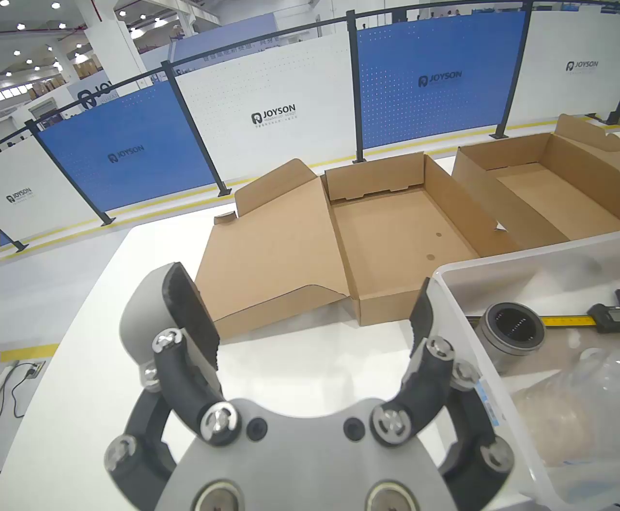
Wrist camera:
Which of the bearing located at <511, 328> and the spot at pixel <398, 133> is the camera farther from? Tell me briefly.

Probably the spot at pixel <398, 133>.

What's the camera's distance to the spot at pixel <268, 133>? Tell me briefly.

Looks like 218.0 centimeters.

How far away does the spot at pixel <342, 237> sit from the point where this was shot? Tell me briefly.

It's roughly 43.0 centimeters from the lens.

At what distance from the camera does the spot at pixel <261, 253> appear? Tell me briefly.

Maybe 39.5 centimeters.

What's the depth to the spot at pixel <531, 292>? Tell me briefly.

It's 27.7 centimeters away.

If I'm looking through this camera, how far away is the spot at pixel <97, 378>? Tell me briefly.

Somewhere near 33.1 centimeters.

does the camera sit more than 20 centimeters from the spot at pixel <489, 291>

Yes.

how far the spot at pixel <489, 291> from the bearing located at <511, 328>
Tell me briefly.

About 5.7 centimeters apart.

